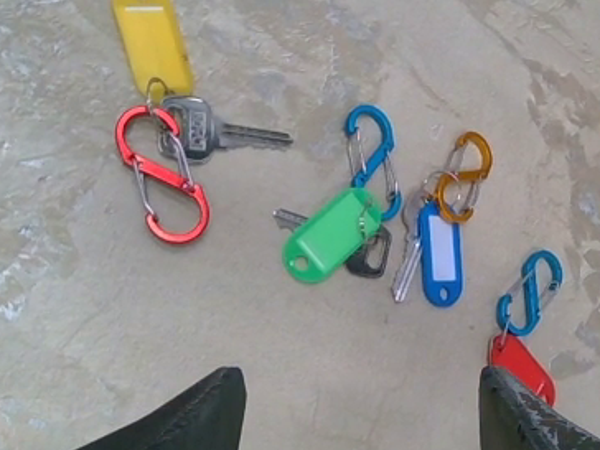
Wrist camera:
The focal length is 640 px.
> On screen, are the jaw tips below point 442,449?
no
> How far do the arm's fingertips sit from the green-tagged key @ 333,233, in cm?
approximately 12 cm
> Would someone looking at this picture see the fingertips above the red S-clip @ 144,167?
no
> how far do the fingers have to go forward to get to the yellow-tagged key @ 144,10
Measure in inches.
approximately 6 in
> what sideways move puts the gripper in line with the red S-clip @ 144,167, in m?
left 0.08 m
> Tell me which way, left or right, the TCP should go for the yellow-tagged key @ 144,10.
left
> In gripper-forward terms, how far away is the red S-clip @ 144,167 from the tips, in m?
approximately 0.10 m
